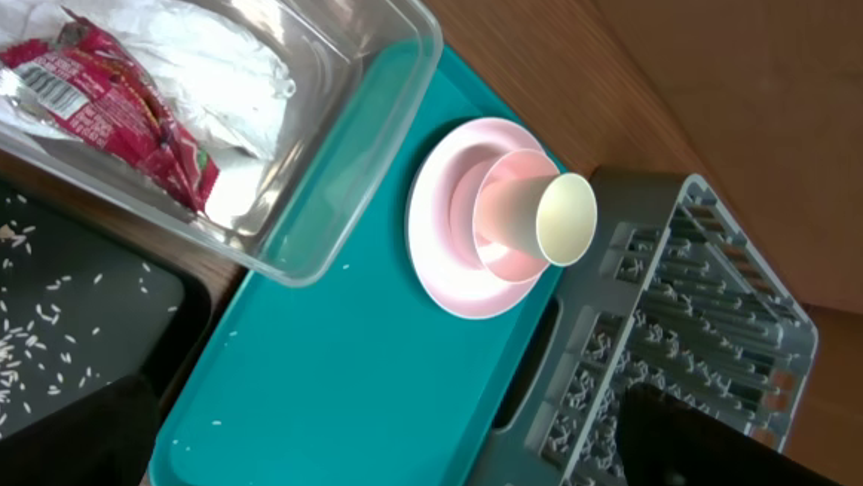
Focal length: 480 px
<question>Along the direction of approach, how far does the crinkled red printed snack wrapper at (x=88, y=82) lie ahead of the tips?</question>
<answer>roughly 183 mm</answer>
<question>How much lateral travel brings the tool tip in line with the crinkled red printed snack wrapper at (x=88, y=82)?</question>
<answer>left by 155 mm</answer>
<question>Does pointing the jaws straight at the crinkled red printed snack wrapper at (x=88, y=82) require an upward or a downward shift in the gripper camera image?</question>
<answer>up</answer>
